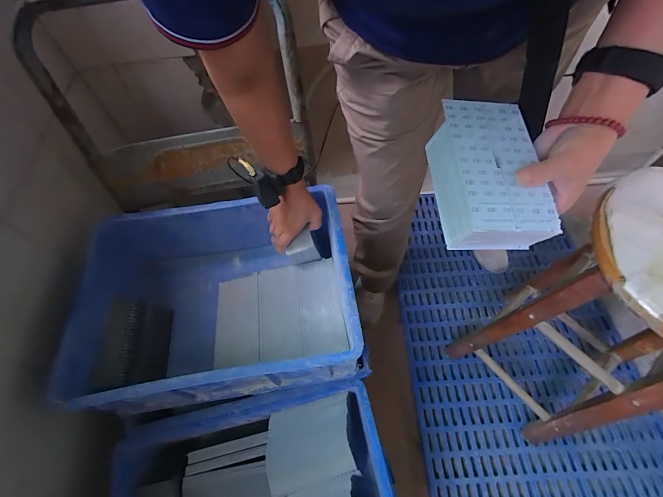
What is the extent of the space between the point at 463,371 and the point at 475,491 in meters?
0.267

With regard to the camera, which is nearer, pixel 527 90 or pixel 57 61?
pixel 527 90

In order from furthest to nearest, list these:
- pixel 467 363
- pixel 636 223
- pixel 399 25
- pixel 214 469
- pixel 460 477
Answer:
pixel 467 363
pixel 460 477
pixel 214 469
pixel 636 223
pixel 399 25

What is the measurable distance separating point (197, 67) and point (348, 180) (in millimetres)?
682

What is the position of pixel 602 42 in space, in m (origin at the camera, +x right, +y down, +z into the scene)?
(0.259, -0.197, 0.307)

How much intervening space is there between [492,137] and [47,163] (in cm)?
74.9

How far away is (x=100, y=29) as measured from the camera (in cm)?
64.5

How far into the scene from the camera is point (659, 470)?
75.0 centimetres

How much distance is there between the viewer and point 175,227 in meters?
0.656

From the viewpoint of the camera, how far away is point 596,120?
30.5 cm

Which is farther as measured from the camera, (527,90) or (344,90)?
(344,90)

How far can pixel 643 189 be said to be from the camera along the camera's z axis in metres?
0.425

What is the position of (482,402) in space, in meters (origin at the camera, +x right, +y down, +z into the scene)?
(0.401, 0.408, 0.852)

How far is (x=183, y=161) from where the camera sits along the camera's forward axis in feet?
2.174

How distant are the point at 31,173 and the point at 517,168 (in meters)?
0.761

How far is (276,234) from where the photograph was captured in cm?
61.2

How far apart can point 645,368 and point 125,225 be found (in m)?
1.286

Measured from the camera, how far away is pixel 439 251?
3.479 ft

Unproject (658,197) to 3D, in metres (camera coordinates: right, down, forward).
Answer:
(0.427, -0.067, 0.418)

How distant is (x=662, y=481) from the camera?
74.0cm

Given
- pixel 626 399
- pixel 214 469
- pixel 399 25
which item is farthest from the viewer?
pixel 214 469

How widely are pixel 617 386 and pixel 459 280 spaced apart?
525mm

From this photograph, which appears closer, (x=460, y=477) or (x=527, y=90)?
(x=527, y=90)
